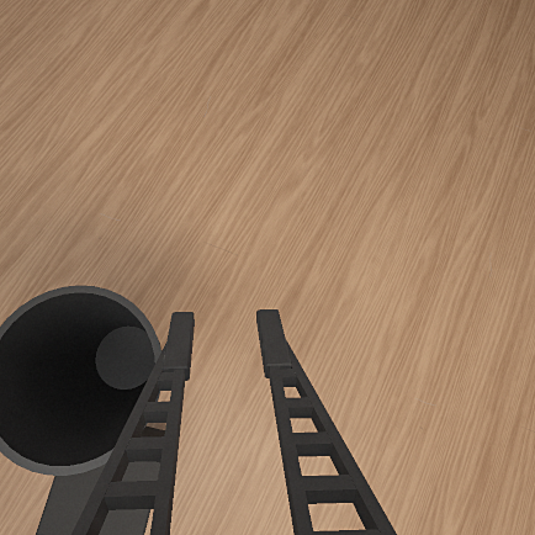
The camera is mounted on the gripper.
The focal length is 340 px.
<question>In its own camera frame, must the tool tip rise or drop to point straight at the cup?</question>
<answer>Direction: down.</answer>
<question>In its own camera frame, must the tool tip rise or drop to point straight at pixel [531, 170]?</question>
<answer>Direction: up.</answer>
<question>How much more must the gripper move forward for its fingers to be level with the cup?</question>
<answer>Around 1.6 cm forward.</answer>
